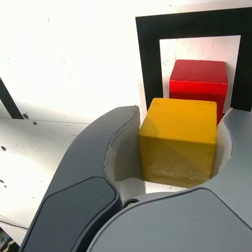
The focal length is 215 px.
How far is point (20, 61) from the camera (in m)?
0.223
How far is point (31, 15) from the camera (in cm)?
18.9
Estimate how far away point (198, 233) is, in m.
0.052
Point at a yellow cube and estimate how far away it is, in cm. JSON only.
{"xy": [179, 141], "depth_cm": 10.6}
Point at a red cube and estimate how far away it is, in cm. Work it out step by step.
Pixel: (199, 84)
Edge pixels: (169, 80), (226, 93)
Size in the image = √((226 − 169)² + (93 − 80)²) = 58 px
Physical size ≈ 3.9 cm
Depth = focal length × physical size / size in the image = 215 × 3.9 / 58 = 14.5 cm
